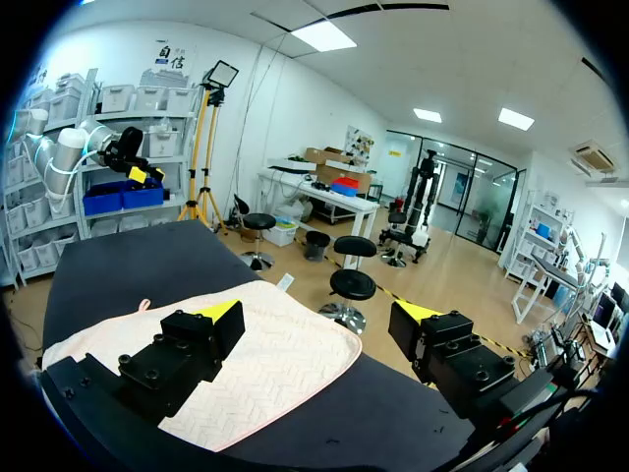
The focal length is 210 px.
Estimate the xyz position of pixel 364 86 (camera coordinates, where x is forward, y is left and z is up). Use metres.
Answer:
(2.706, -0.731, 2.419)

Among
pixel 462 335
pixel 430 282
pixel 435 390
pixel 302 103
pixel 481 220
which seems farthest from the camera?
pixel 481 220

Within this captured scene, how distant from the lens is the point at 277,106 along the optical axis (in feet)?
7.55

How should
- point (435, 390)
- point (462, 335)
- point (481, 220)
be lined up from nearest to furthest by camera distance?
point (462, 335) < point (435, 390) < point (481, 220)

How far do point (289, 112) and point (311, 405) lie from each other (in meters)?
2.97

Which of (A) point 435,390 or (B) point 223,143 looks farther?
(B) point 223,143

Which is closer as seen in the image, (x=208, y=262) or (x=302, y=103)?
(x=208, y=262)

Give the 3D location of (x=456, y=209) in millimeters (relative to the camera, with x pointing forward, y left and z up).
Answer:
(3828, -3021, 529)

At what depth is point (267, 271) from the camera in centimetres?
174.3

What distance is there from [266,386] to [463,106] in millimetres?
3570

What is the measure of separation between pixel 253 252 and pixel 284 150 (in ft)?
4.99

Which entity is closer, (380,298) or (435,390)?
(435,390)

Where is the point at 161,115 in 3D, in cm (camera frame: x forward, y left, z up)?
(132.0, 153.4, 115.1)

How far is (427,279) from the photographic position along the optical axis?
2050 mm

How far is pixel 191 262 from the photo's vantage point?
52.9 cm

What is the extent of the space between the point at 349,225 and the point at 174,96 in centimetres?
295.4

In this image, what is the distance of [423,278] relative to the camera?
6.779ft

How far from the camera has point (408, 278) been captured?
2028 millimetres

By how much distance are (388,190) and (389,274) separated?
3139 mm

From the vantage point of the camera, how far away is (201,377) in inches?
2.17

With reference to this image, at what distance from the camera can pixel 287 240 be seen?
2.23 meters

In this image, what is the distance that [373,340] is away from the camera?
1221mm

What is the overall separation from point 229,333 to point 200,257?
0.58m
